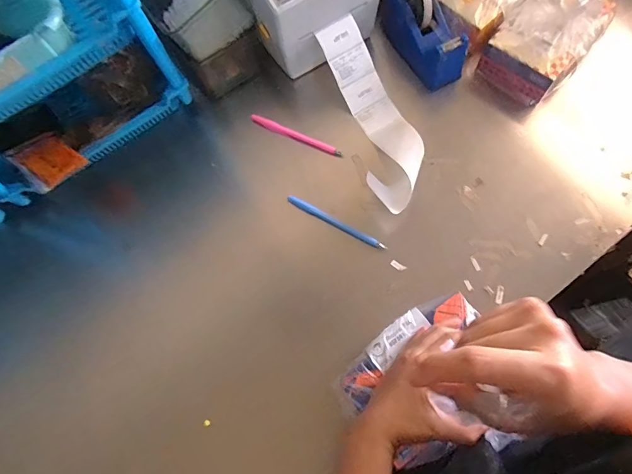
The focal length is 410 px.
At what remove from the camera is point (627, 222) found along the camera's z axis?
545mm

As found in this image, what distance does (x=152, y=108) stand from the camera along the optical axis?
619 mm

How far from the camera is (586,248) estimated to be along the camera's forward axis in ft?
1.750

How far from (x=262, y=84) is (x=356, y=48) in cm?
17.1

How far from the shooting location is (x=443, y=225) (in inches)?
22.13

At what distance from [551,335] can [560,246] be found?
0.389 metres

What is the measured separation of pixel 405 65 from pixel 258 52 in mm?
241

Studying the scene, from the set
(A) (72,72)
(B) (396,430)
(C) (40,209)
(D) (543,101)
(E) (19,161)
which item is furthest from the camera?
(C) (40,209)

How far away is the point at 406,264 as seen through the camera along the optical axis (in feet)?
1.808

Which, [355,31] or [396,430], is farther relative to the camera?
[355,31]

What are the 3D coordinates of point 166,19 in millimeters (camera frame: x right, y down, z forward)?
(-218, -320, 616)

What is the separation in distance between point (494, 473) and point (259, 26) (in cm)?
60.6

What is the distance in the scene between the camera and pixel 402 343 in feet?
1.511

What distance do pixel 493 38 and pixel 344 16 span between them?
0.727ft

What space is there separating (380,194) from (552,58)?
32.0cm

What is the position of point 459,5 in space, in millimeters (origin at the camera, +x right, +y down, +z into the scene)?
(218, -351, 606)

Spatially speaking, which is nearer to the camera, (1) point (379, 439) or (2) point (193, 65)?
(1) point (379, 439)

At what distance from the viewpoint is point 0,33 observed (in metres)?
0.536

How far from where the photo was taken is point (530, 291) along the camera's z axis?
523mm

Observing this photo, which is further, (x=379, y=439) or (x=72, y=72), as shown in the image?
(x=72, y=72)

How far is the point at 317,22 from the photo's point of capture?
57.4 cm

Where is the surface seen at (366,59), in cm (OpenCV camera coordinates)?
(7.8, -26.8, 61.2)

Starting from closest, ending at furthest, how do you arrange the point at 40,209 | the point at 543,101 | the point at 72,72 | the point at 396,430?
1. the point at 396,430
2. the point at 72,72
3. the point at 543,101
4. the point at 40,209
